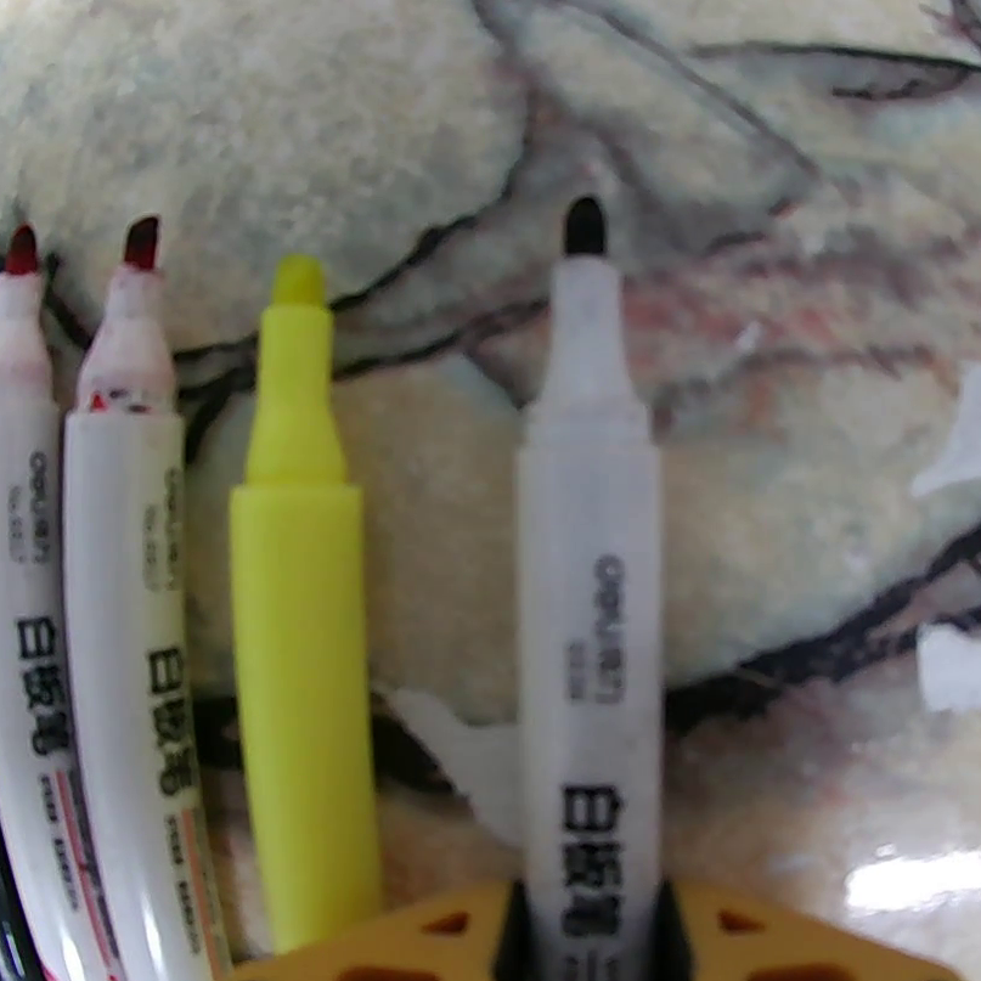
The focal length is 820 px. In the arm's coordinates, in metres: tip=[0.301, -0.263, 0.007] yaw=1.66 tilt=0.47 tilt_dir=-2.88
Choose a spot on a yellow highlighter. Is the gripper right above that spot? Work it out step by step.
Yellow highlighter: at (297, 513)
Going straight down, the gripper lands at: (555, 882)
Error right in the image ≈ -0.025 m
Error up in the image ≈ 0.045 m
Image right, in the arm's axes = (cos(yaw), sin(yaw)) = (cos(1.66), sin(1.66)) = (-0.089, 0.996)
Image up, in the arm's axes = (-sin(yaw), cos(yaw)) = (-0.996, -0.089)
Move = error right * image right + error up * image up = -0.025 * (-0.089, 0.996) + 0.045 * (-0.996, -0.089) = (-0.043, -0.029) m
Target = tip + move = (0.301, -0.263) + (-0.043, -0.029) = (0.258, -0.292) m
Distance to move = sqrt((-0.043)^2 + (-0.029)^2) = 0.052 m
Lined up (within 0.02 m)? 0.052 >= 0.02, so no
